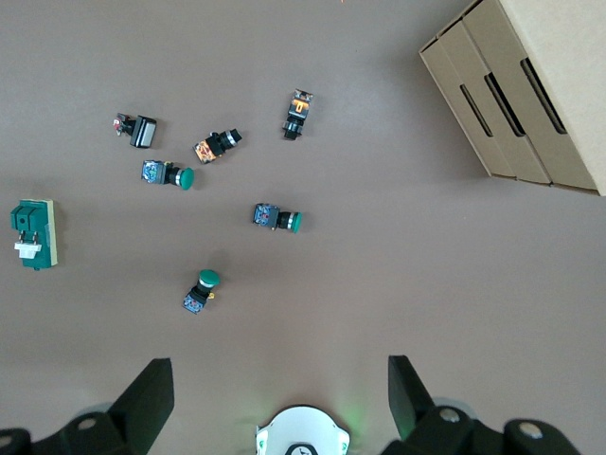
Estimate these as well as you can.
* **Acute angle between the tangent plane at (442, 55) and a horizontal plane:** 89 degrees
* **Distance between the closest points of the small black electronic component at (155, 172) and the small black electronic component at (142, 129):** 22 mm
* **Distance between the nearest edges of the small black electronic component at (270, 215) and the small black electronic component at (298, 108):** 111 mm
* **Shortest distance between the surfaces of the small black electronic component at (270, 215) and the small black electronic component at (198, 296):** 120 mm
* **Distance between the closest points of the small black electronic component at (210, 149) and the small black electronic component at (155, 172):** 22 mm
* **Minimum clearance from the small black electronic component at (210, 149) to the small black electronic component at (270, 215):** 100 mm
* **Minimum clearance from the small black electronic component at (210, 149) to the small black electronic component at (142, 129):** 71 mm
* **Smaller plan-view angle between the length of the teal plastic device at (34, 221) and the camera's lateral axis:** 88 degrees
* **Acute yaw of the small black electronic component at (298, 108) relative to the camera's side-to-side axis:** 72 degrees
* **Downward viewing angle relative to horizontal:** 77 degrees
